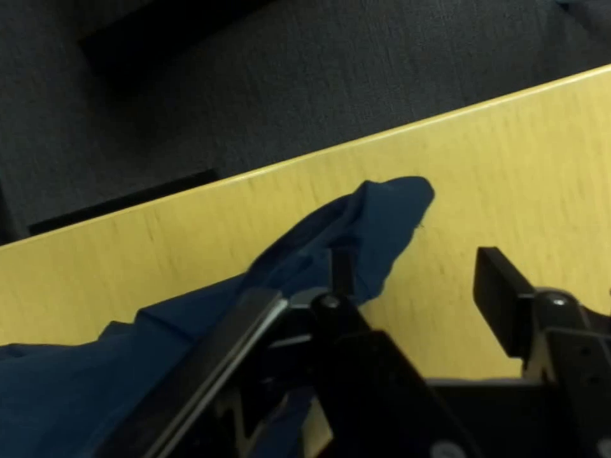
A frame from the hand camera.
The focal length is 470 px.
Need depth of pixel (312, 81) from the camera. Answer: I'd estimate 1004 mm.
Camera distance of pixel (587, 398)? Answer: Roughly 75 mm from the viewpoint.
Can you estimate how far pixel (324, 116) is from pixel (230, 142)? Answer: Straight line: 214 mm.
